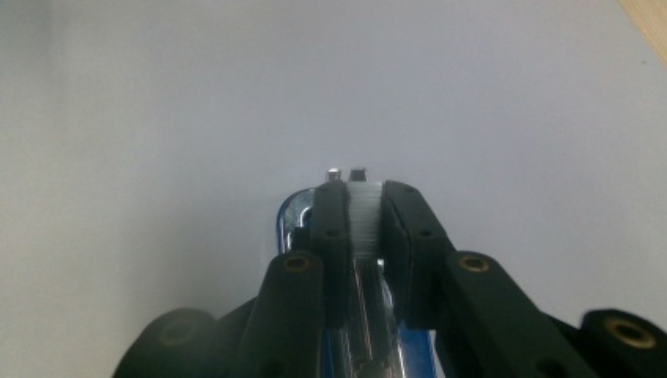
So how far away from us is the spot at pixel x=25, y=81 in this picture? Roughly 182 mm.
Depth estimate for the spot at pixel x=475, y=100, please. Roughly 188 mm.
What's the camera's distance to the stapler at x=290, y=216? Roughly 133 mm.
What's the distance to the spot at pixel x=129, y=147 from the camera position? Roughly 169 mm.
